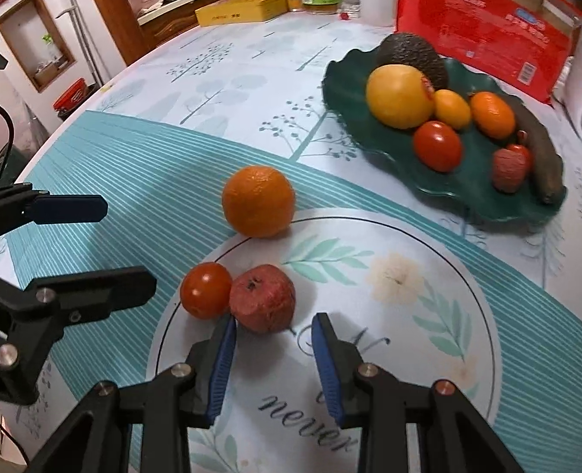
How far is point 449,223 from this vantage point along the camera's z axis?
0.485 feet

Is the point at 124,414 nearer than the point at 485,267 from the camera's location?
Yes

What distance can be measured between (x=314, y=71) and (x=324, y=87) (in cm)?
9.3

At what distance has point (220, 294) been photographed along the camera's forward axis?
117mm

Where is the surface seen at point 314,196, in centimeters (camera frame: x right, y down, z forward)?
(1.5, -2.5, 16.5)

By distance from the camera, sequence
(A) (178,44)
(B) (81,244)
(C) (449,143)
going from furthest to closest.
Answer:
(A) (178,44) → (B) (81,244) → (C) (449,143)

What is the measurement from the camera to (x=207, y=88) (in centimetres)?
25.3

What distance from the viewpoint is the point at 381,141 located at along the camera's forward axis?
0.560 feet

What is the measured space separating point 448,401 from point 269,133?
0.667 ft

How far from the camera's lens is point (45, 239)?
0.176 metres

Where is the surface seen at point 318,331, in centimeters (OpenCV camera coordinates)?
(1.2, 4.0, 10.5)

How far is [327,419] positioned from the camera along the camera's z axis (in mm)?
103

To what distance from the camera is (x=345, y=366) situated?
0.258ft

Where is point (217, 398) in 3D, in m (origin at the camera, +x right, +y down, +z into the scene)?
(-0.023, 0.052, 0.071)

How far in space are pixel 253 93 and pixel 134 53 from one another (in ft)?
3.717

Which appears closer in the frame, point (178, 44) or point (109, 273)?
point (109, 273)

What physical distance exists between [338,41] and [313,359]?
0.389m

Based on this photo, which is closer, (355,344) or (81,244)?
(355,344)

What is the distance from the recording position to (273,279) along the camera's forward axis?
0.114m

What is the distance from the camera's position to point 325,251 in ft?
0.480

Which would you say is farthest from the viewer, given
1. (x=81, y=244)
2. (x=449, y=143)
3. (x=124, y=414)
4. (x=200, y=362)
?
(x=81, y=244)

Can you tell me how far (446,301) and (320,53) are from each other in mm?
308

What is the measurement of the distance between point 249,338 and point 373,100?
0.177 meters
